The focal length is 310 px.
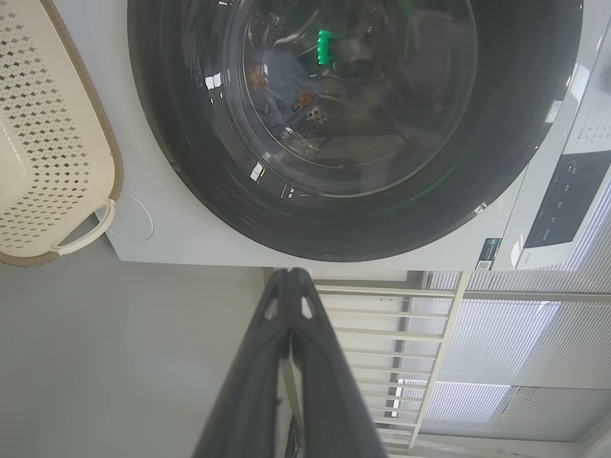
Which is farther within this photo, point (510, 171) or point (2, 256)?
point (510, 171)

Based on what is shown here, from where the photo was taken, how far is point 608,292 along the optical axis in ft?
4.430

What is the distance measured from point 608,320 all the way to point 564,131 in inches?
63.73

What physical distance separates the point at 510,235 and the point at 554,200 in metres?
0.070

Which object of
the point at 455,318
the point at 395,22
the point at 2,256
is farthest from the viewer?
the point at 455,318

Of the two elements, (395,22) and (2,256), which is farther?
(395,22)

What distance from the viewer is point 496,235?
452 millimetres

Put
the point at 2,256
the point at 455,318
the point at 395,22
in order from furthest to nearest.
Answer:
the point at 455,318 → the point at 395,22 → the point at 2,256

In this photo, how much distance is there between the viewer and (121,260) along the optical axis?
0.571 metres

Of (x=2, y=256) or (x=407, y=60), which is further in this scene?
(x=407, y=60)

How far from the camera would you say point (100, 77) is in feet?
1.254

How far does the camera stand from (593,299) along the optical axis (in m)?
1.376

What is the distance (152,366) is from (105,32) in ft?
2.181

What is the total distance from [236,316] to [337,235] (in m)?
0.953

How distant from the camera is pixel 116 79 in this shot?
0.382 m

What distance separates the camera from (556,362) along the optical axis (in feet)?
5.328

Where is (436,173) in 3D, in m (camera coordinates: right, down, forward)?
(0.164, -0.069, 0.389)

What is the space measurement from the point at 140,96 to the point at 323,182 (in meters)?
0.255

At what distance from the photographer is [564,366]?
1.629m

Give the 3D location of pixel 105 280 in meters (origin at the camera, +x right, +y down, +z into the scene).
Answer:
(-0.368, 0.096, 0.565)

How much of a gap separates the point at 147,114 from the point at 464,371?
201.6 centimetres

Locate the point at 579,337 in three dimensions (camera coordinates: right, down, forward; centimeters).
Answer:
(133.3, 52.9, 150.8)

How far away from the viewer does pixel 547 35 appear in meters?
0.284
